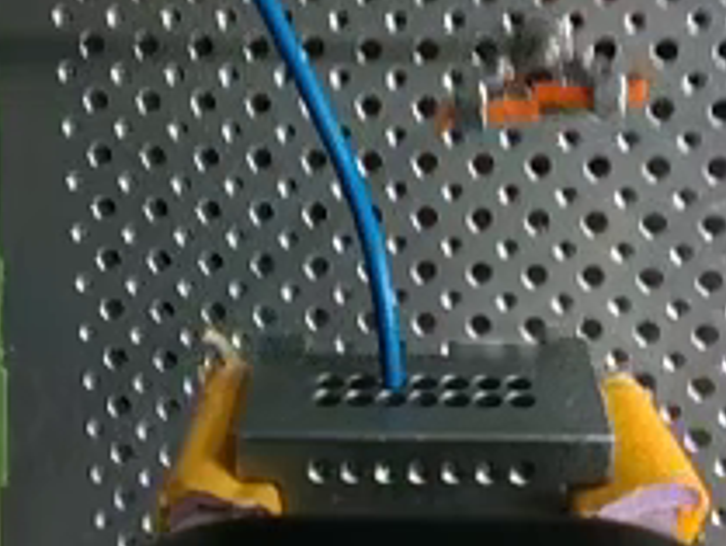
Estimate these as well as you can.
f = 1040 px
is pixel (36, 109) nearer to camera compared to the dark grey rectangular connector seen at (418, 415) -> no
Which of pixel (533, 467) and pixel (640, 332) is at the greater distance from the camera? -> Comparing pixel (640, 332) and pixel (533, 467), the more distant object is pixel (640, 332).
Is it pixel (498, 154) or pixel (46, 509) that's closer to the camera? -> Checking pixel (498, 154) against pixel (46, 509), the one with less depth is pixel (498, 154).
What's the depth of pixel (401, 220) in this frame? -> Judging by eye, pixel (401, 220) is 0.374 m from the camera.
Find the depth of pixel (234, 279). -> Pixel (234, 279) sits 0.392 m from the camera.
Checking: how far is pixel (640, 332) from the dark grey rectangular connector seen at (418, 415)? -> The distance of pixel (640, 332) from the dark grey rectangular connector seen at (418, 415) is about 0.265 m.
